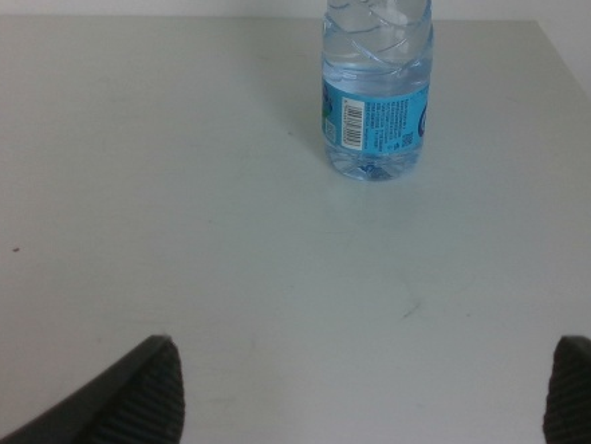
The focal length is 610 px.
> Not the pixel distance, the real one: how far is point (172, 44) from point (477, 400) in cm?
The 3D distance between point (172, 44) and point (477, 400) comes to 42.2 cm.
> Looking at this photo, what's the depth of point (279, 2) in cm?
From the viewpoint of this photo, point (279, 2) is 58.9 cm away.
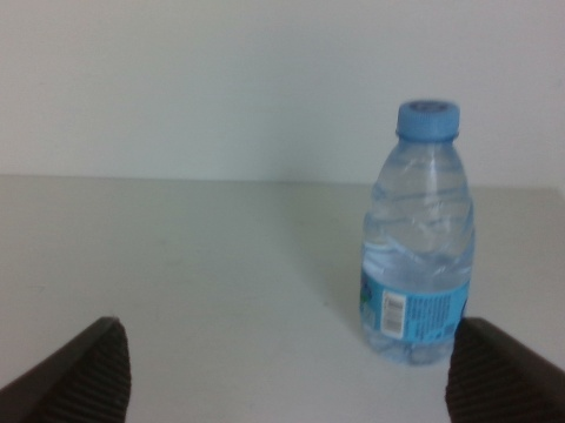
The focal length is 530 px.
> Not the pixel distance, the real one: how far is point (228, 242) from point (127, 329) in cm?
The 3D distance between point (228, 242) and point (127, 329) comes to 13.0 cm.
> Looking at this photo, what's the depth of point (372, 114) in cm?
From the viewpoint of this photo, point (372, 114) is 54.7 cm away.
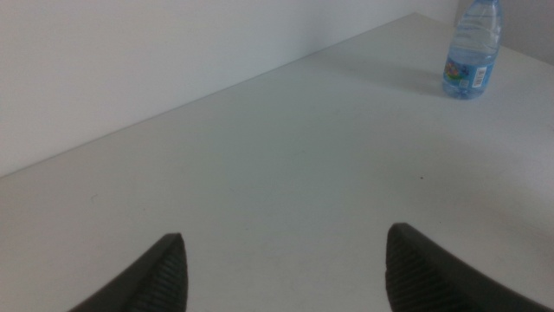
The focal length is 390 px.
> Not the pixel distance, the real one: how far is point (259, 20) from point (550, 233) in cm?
The 3D distance between point (259, 20) and point (550, 233) comes to 49.5 cm.
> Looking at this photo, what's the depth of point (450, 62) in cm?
From the viewpoint of this photo, point (450, 62) is 58.0 cm away.
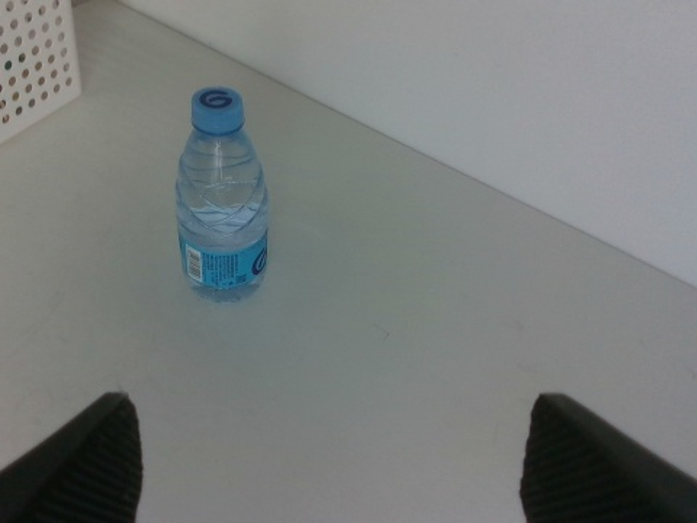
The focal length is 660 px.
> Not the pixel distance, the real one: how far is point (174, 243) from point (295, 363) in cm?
The 3D distance between point (174, 243) and point (295, 363) comes to 15.5 cm.
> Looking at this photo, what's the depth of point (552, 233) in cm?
From the viewpoint of this photo, point (552, 233) is 60.7 cm away.
